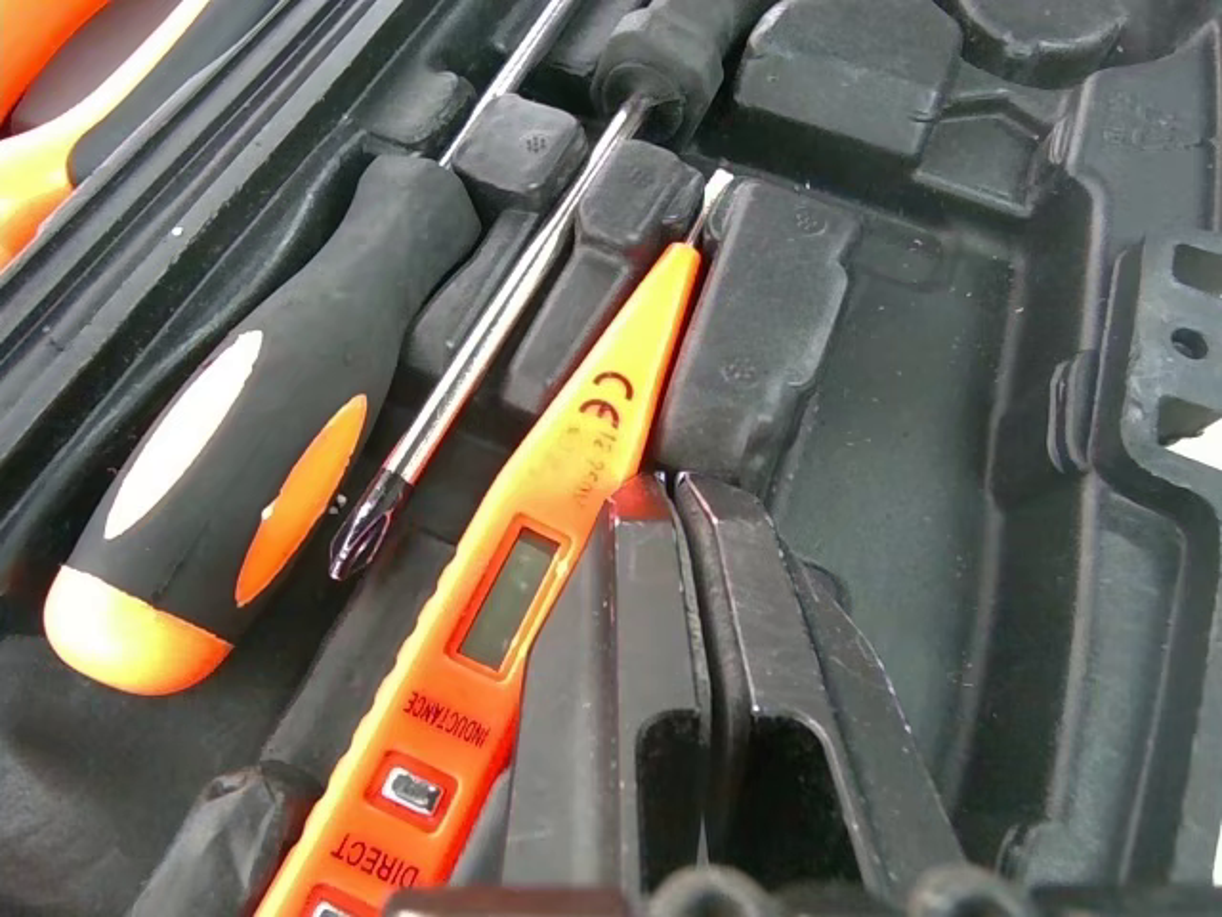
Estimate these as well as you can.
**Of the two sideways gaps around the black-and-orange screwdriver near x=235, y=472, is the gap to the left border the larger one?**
no

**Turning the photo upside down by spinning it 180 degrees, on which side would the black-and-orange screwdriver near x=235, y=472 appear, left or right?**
right

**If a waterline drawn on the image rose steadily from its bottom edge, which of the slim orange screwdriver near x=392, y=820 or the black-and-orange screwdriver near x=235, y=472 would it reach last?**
the black-and-orange screwdriver

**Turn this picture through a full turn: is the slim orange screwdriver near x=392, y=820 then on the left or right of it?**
left

